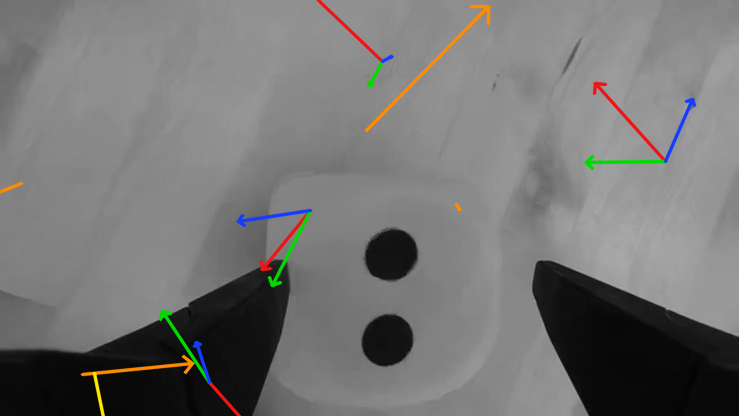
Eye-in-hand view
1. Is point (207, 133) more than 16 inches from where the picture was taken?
No.
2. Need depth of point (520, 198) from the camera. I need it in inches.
Depth: 8.8 inches.
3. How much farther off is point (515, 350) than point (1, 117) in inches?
It's 2.3 inches farther away.
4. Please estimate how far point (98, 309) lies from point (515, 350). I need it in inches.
Roughly 9.2 inches.
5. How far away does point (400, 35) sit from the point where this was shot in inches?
Its depth is about 8.0 inches.
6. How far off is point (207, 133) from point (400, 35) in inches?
Close to 4.5 inches.
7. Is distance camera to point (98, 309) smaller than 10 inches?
Yes.
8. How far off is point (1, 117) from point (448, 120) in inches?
Around 8.6 inches, point to point.
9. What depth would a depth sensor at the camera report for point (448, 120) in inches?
Its depth is about 8.3 inches.
